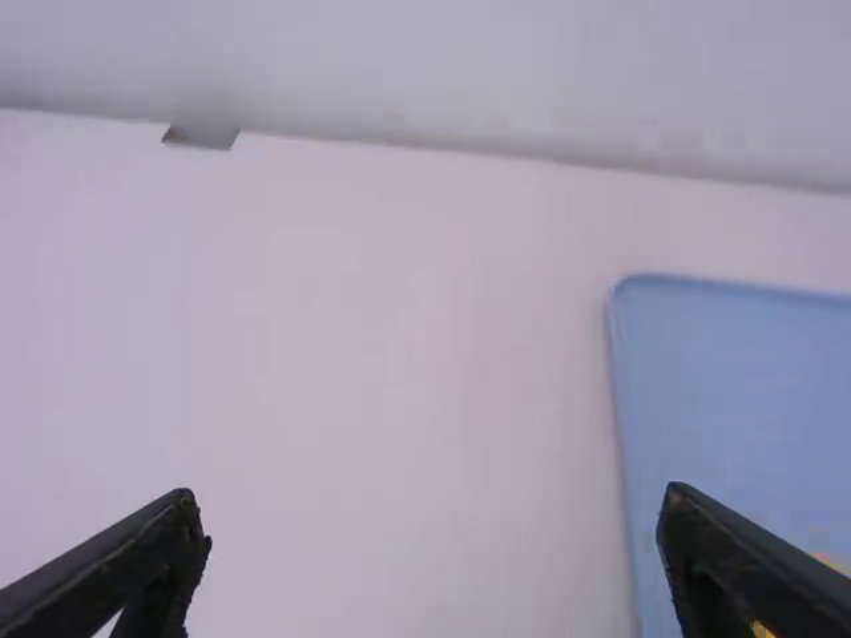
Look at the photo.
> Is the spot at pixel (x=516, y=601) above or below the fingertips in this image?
below
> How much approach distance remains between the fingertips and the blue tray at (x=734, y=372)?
about 232 millimeters
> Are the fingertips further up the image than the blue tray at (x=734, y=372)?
no
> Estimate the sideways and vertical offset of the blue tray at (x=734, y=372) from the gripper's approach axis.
right by 207 millimeters and down by 110 millimeters
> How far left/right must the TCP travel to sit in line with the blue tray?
right by 207 millimeters
